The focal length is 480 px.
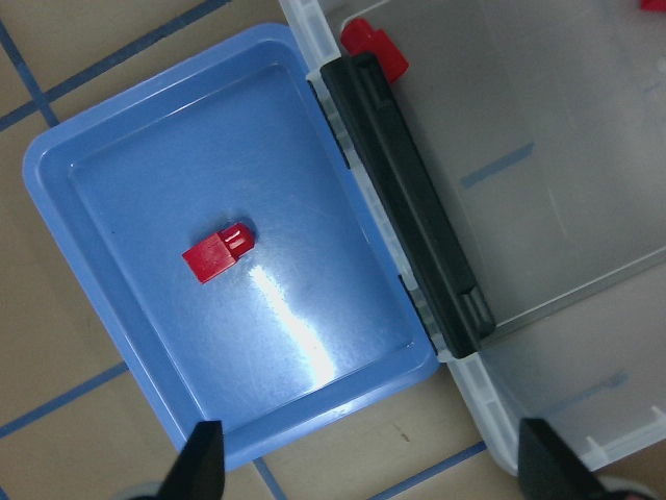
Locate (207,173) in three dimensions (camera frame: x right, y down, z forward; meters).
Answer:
(-0.116, -0.068, 0.430)

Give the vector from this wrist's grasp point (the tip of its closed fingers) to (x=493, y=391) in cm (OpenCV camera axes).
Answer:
(8.0, 2.5, 12.2)

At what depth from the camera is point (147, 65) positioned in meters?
0.417

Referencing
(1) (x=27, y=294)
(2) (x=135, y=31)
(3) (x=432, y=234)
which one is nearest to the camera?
(3) (x=432, y=234)

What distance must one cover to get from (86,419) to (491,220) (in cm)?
42.5

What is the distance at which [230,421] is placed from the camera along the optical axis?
0.463 metres

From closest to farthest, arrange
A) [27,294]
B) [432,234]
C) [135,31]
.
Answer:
[432,234]
[135,31]
[27,294]

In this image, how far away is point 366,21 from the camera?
393 mm

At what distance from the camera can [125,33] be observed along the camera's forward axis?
414 millimetres

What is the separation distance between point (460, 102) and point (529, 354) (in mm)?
243

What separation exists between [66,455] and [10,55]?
0.372 metres

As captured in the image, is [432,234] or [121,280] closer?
[432,234]

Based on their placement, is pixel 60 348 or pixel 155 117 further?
pixel 60 348

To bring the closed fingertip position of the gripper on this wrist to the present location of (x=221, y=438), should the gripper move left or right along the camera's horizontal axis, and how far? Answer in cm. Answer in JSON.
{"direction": "left", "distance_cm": 4.6}

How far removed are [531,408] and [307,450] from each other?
22.0 centimetres

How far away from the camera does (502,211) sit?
1.433 ft

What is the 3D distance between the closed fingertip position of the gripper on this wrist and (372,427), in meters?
0.328

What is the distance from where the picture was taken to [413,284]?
0.922 ft

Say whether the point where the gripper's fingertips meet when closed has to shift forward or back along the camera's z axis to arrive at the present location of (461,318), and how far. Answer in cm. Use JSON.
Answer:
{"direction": "forward", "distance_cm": 11.2}

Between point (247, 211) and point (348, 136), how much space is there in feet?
0.633

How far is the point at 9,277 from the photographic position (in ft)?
1.443

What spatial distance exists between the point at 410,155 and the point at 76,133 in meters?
0.291

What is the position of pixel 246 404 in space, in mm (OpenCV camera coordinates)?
(-87, 148, 461)

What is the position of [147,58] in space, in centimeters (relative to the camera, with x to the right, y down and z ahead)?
(-16.5, -16.5, 41.7)

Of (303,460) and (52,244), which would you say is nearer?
(52,244)

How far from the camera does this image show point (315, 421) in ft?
1.439

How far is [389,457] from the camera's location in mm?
472
